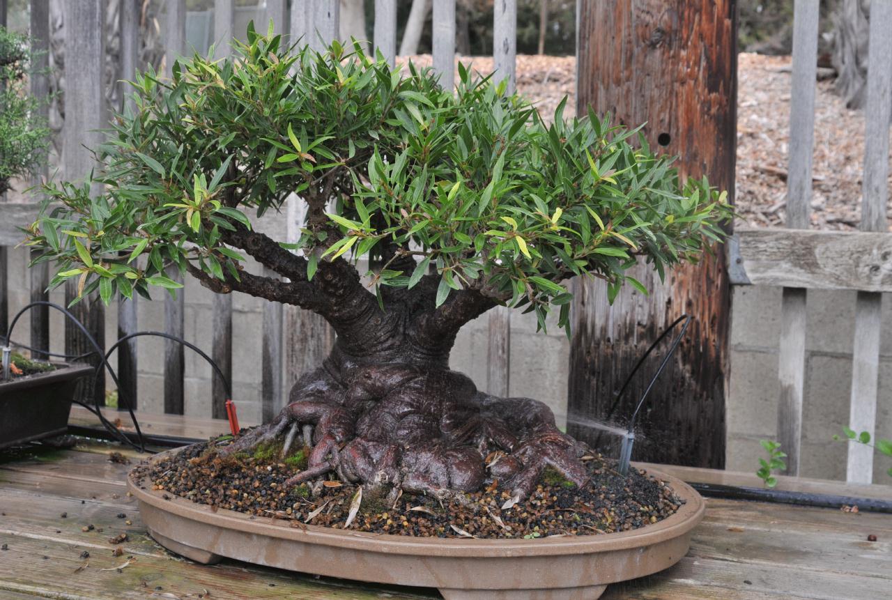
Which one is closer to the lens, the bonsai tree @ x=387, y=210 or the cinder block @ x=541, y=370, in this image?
The bonsai tree.
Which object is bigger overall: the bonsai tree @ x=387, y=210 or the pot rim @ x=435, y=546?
The bonsai tree.
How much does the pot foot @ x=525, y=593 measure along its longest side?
0.6 ft.
